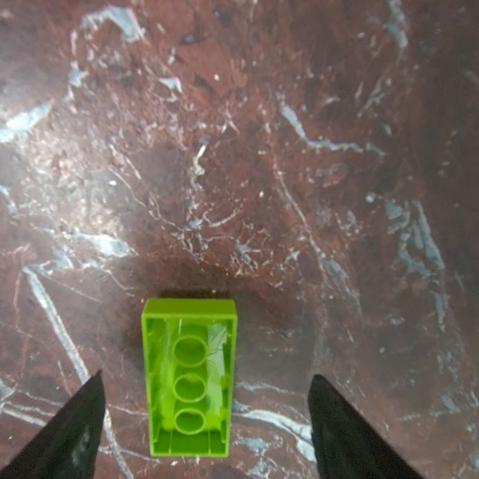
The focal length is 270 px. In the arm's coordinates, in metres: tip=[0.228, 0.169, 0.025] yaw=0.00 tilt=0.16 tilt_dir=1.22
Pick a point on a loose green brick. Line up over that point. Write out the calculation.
Loose green brick: pixel (189, 378)
Going straight down, the gripper lands at: (206, 373)
Gap right in the picture ≈ -0.006 m
Gap up in the picture ≈ -0.002 m
Picture right, in the arm's axes = (cos(yaw), sin(yaw)) = (cos(0.00), sin(0.00)) = (1.000, 0.000)
Picture up, in the arm's axes = (-sin(yaw), cos(yaw)) = (0.000, 1.000)
Move = gap right * picture right + gap up * picture up = -0.006 * (1.000, 0.000) + (-0.002) * (0.000, 1.000) = (-0.006, -0.002) m
New position = tip + move = (0.228, 0.169) + (-0.006, -0.002) = (0.222, 0.167) m
Distance to move = sqrt((-0.006)^2 + (-0.002)^2) = 0.006 m
Lined up before the move (within 0.02 m)? 0.006 < 0.02, so yes
